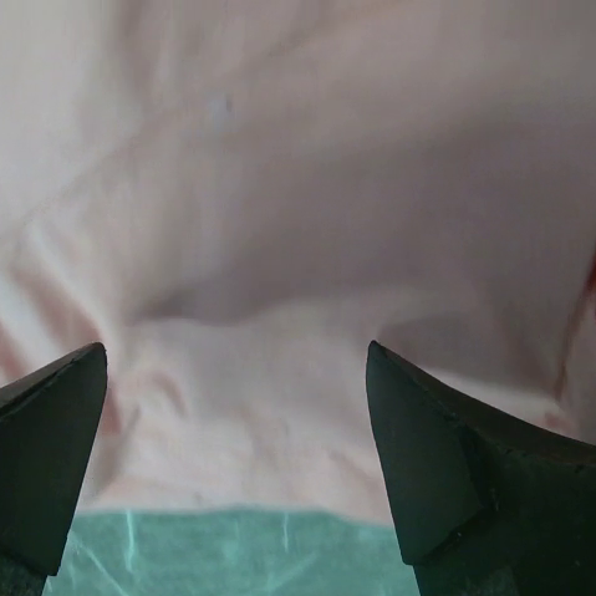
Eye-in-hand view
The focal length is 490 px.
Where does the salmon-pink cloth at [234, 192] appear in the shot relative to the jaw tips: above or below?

above

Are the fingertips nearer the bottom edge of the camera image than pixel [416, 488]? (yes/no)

no

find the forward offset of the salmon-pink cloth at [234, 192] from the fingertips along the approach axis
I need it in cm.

3.2 cm

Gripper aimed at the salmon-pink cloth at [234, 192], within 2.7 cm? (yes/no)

no

